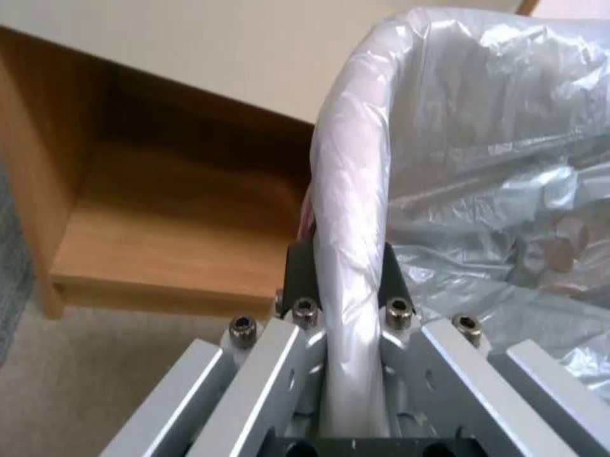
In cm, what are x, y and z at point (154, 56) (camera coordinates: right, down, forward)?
(-11.0, -9.4, 22.2)

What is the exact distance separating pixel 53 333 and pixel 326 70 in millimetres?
409

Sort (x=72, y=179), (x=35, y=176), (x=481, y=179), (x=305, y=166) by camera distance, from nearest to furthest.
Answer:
(x=481, y=179) < (x=35, y=176) < (x=72, y=179) < (x=305, y=166)

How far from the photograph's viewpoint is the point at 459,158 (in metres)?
0.186

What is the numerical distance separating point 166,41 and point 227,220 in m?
0.285

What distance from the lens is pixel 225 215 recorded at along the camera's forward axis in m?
0.492

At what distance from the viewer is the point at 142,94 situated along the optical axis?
0.560m

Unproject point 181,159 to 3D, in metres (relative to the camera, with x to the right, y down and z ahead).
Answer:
(-0.210, -0.088, 0.522)

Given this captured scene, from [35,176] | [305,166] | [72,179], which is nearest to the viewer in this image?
[35,176]

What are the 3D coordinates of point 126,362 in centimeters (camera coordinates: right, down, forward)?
(-23.3, 13.1, 40.0)

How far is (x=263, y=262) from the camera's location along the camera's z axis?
18.42 inches

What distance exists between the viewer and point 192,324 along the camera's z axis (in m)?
0.455

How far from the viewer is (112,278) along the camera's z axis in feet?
1.231

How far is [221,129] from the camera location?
0.605 metres

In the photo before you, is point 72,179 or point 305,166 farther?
point 305,166

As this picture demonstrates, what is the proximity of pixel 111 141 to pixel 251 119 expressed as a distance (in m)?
0.253

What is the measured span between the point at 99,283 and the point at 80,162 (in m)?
0.137

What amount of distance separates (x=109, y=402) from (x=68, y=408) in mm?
41

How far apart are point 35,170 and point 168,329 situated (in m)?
0.216

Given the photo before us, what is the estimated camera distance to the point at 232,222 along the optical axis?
488 mm

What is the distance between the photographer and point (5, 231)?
1.349ft

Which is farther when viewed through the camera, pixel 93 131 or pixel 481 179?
pixel 93 131
